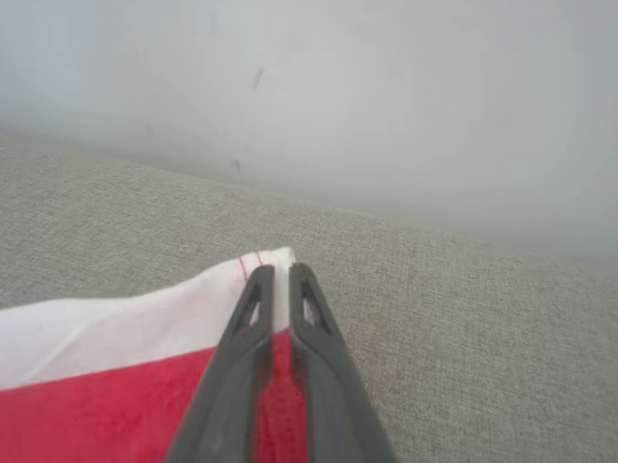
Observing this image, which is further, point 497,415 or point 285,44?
point 285,44

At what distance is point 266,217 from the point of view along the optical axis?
0.658 feet

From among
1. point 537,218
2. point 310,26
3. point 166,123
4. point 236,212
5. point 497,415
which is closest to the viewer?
point 497,415

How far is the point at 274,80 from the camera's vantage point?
1.018 ft

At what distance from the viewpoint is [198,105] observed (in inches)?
13.62

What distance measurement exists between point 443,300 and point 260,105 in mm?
233

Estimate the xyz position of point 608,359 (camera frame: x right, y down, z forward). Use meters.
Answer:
(0.116, 0.049, 0.147)

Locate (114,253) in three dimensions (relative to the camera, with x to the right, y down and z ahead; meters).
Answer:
(-0.091, 0.010, 0.177)

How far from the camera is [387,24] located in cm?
26.2

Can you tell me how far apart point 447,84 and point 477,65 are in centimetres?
2.1

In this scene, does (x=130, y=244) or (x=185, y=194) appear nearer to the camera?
(x=130, y=244)

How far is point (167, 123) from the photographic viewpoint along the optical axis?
1.213 ft

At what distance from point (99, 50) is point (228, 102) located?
12.3cm

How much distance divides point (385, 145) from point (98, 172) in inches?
8.24

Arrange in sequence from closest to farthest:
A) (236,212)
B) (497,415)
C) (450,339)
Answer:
(497,415) → (450,339) → (236,212)

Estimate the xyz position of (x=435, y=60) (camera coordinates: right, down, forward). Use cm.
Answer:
(8.3, -11.2, 26.7)

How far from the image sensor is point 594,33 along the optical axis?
232 mm

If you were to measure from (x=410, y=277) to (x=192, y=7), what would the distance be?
9.98 inches

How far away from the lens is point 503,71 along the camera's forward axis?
259mm

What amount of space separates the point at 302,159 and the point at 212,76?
100mm

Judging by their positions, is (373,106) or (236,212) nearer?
(236,212)

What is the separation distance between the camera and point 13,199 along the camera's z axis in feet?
0.669

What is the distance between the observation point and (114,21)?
316 mm
